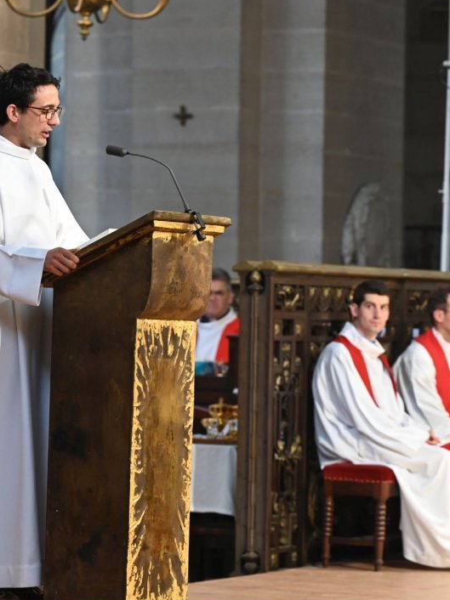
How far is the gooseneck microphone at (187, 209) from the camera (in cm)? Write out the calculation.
Edges: (106, 145), (205, 238)
True size across the line of sight ~ 38.7 cm
Size in pixels = sqrt((205 - 106)**2 + (238 - 145)**2) = 136 px
Focal length ~ 1910 px
Distance from the camera = focal length * true size / size in pixels = 1910 * 38.7 / 136 = 543.5 cm
